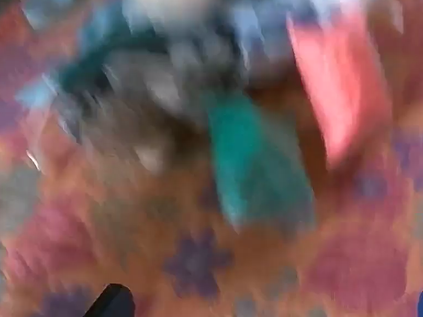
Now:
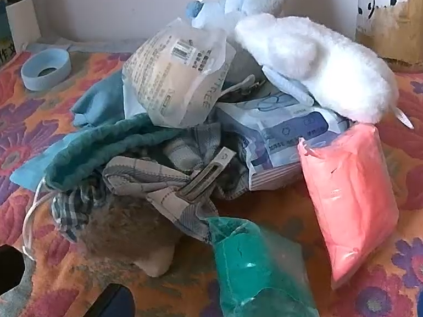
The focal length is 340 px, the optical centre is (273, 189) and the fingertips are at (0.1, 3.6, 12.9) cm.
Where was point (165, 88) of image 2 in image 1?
out of view
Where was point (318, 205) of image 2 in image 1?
[311, 89]
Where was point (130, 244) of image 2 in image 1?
[134, 139]
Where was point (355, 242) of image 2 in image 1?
[349, 124]
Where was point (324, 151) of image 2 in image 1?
[314, 34]
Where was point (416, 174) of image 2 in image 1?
[414, 74]
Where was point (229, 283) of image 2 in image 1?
[227, 172]
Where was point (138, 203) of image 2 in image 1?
[141, 97]
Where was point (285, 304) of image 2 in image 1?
[281, 191]
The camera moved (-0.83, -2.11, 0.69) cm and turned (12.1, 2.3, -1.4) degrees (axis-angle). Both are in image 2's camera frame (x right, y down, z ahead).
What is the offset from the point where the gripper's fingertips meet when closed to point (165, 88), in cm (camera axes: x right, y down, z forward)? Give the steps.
In image 1: out of view, so can't triangulate
Depth ≈ 16.2 cm
Right of the camera ≈ -5.5 cm
Down from the camera ≈ -5.1 cm
Offset = (right, down, depth) − fingertips = (-5.5, -5.1, 16.2) − (0.1, 3.6, 12.9) = (-5.6, -8.7, 3.3) cm
Between the fingers? no
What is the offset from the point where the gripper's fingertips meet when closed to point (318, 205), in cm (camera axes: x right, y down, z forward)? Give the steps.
In image 1: (311, 89)
Lens distortion: too large to triangulate
Depth ≈ 14.2 cm
Right of the camera = (x − centre x) × depth ÷ focal length = (318 − 273) × 14.2 ÷ 340 = 1.9 cm
Down from the camera = (y − centre y) × depth ÷ focal length = (205 − 189) × 14.2 ÷ 340 = 0.7 cm
Offset = (right, down, depth) − fingertips = (1.9, 0.7, 14.2) − (0.1, 3.6, 12.9) = (1.8, -2.9, 1.3) cm
Between the fingers? no
